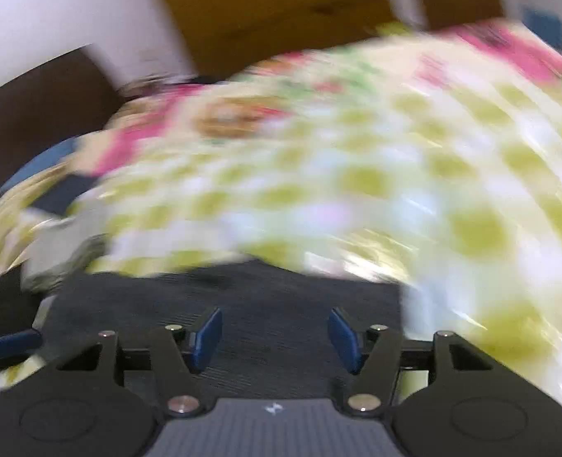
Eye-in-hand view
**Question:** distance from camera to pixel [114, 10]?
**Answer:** Seen from the camera, pixel [114, 10] lies at a depth of 141 cm.

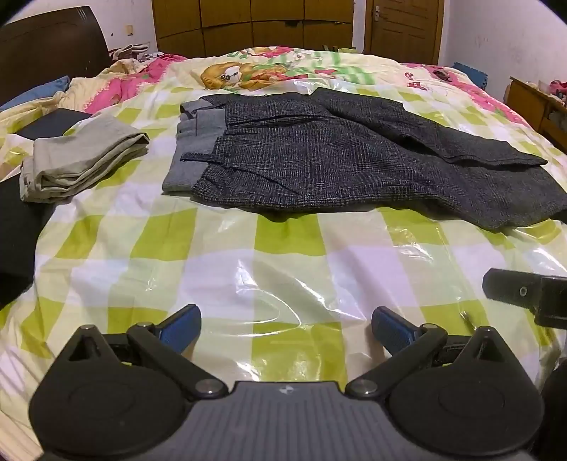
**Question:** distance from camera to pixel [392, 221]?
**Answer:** Seen from the camera, pixel [392, 221] lies at a depth of 22 cm.

